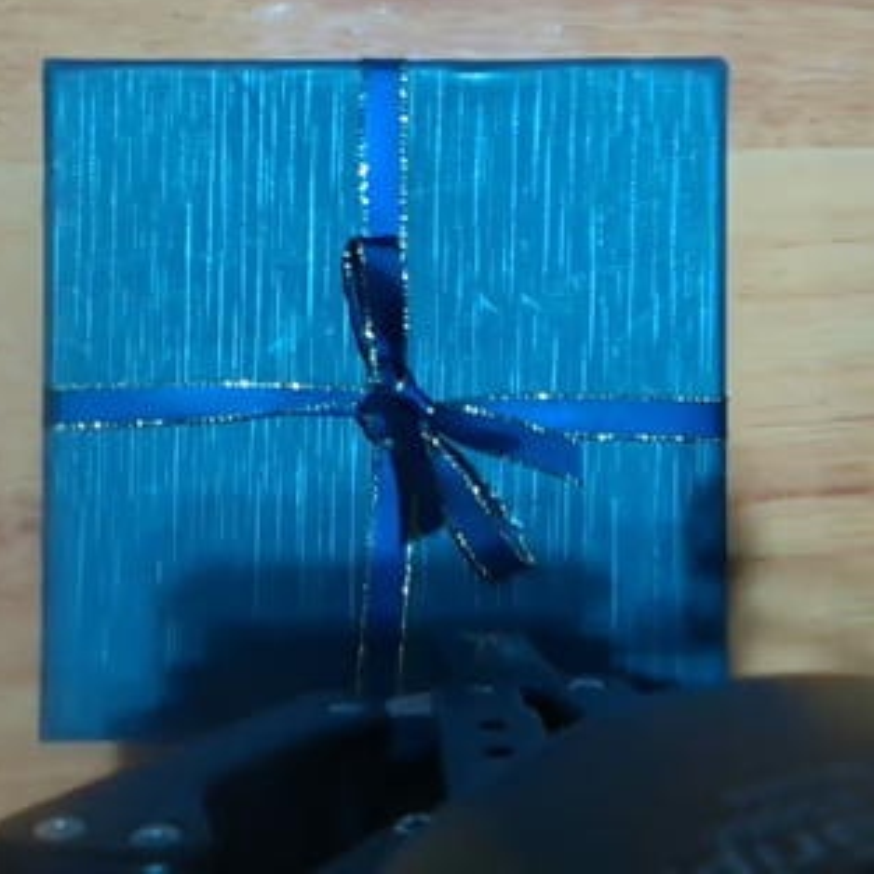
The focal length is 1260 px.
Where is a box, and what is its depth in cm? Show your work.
Position in the image: (504, 188)
Endpoints: (48, 400), (721, 400)
Span in pixels = 721 − 48 = 673 px
Real span ≈ 14.7 cm
Distance = focal length × real span ÷ span in pixels = 1260 × 14.7 ÷ 673 = 27.5 cm
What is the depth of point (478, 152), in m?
0.277
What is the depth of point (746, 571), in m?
0.308
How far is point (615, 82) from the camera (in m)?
0.276
